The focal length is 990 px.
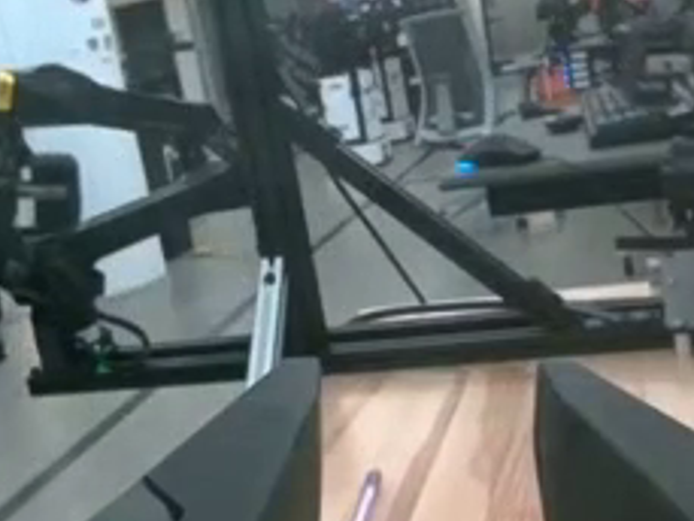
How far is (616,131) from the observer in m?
1.268

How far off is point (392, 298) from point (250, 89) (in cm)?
30.8

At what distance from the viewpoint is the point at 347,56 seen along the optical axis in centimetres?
508.2

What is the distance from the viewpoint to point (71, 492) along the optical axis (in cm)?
287.4

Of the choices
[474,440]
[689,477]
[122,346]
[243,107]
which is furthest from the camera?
[122,346]

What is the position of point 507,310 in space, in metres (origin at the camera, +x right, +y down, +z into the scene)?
(0.139, 0.043, 0.861)

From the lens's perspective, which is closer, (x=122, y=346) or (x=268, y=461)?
(x=268, y=461)

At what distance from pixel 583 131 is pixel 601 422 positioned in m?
1.352

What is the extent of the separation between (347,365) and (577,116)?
794 millimetres

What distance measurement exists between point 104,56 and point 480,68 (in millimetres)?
1849

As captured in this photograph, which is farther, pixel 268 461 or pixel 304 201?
pixel 304 201

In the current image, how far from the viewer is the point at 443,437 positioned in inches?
27.03

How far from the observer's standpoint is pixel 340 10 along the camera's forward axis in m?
5.040

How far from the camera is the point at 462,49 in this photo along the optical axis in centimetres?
493.9

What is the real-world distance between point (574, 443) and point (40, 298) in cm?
87.2

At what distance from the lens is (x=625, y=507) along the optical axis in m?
0.081

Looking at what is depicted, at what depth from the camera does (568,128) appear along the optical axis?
1.462 m

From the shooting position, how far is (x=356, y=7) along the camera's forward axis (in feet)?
16.462

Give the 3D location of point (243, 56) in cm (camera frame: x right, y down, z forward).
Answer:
(-8.3, -16.5, 78.7)

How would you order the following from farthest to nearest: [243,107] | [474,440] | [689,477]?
[243,107]
[474,440]
[689,477]

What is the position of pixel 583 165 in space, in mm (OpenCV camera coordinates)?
(296, -121, 1239)

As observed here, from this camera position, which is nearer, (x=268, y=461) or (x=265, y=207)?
(x=268, y=461)

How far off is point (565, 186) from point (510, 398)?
57.9 cm
